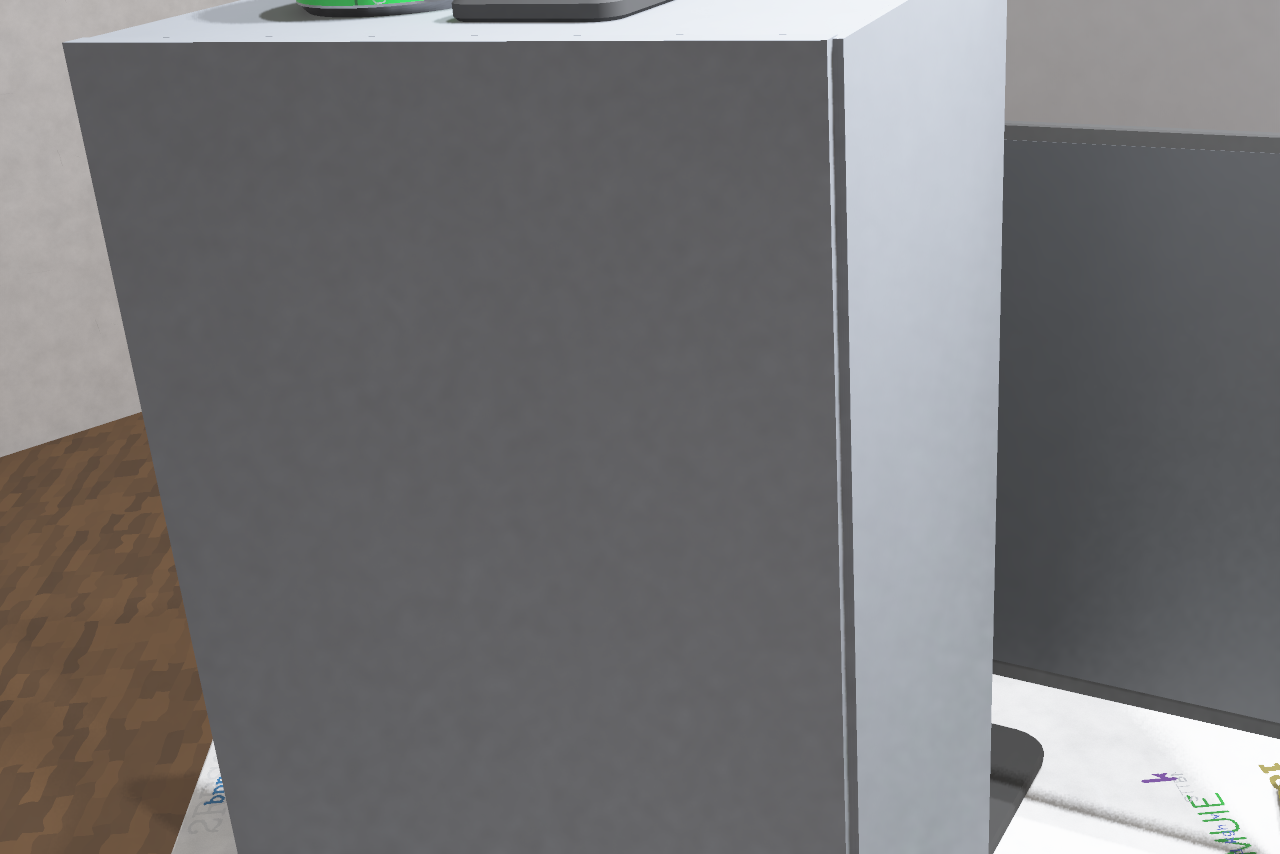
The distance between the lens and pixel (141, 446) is 342.5 cm.
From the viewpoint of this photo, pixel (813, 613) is 54.4 cm away.
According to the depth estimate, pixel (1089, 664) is 93.5 cm from the camera.
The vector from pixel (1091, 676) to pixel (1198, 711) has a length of 6.4 cm.
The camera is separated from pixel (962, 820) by 78.1 cm.
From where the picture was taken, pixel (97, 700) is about 245.0 cm away.
